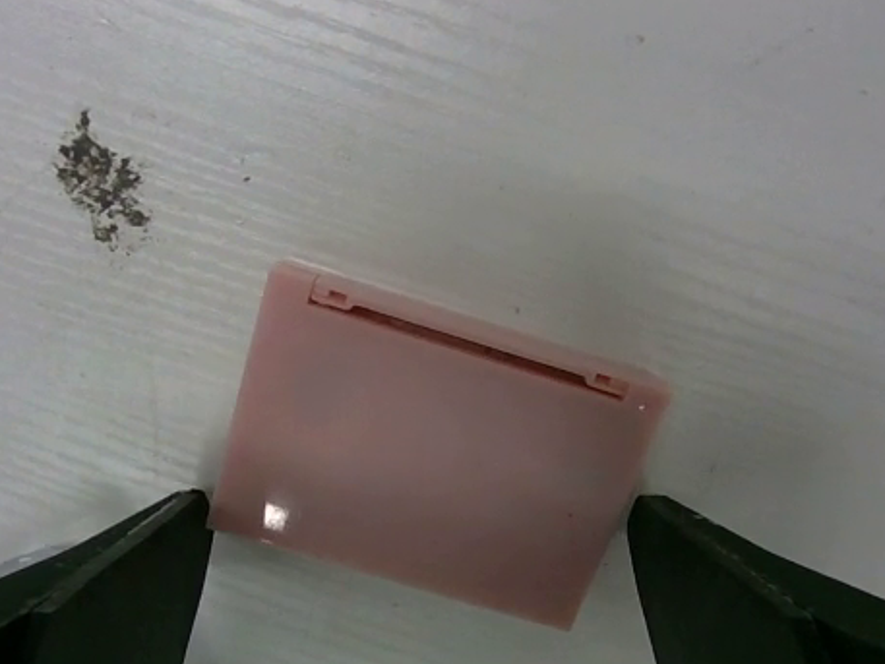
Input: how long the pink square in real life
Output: 3.0in.
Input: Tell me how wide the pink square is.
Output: 2.1in.
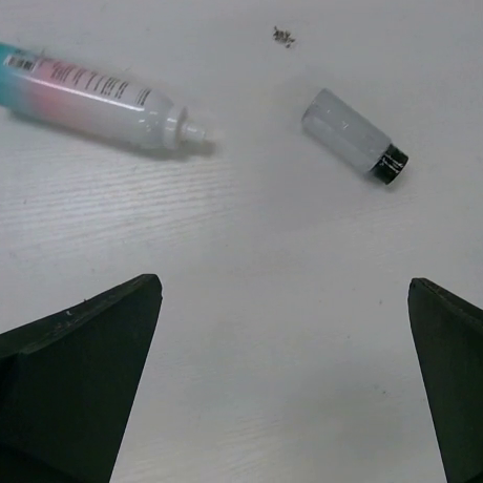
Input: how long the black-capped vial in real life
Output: 3.5in.
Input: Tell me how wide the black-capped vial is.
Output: 1.4in.
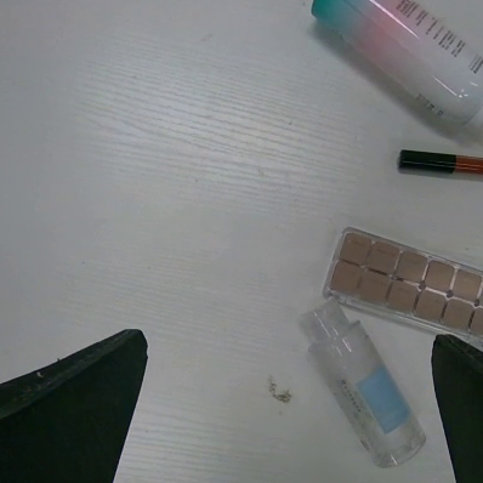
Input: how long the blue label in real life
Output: 1.5in.
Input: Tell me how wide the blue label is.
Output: 0.9in.
